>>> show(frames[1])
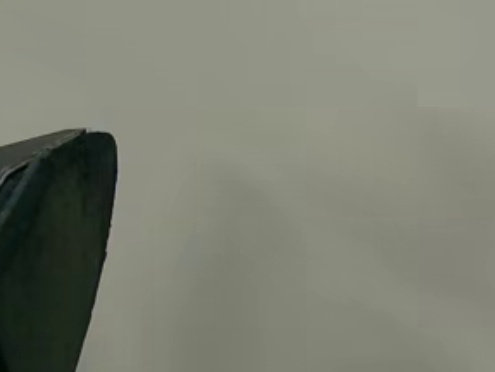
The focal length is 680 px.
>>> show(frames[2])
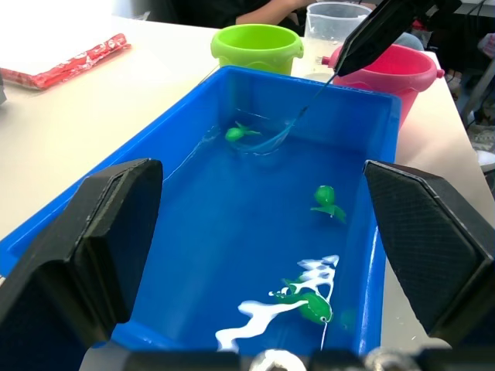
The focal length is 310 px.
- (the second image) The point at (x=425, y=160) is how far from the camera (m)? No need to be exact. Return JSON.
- {"result_m": 0.35}
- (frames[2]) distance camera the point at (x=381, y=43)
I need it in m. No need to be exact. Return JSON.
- {"result_m": 0.27}
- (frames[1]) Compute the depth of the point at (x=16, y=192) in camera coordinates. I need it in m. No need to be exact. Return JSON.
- {"result_m": 0.07}
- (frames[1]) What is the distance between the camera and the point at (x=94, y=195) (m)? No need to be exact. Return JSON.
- {"result_m": 0.09}
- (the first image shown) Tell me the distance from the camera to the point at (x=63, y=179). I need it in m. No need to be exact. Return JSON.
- {"result_m": 0.08}
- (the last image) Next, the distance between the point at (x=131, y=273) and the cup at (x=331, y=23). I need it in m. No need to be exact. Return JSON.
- {"result_m": 0.44}
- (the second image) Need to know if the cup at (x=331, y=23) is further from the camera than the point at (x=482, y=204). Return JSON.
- {"result": true}
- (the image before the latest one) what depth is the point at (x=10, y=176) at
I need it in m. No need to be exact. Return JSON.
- {"result_m": 0.07}
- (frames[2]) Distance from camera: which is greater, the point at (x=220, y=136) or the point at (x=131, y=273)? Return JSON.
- {"result": "point at (x=220, y=136)"}
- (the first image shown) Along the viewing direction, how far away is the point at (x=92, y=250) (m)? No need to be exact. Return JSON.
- {"result_m": 0.09}
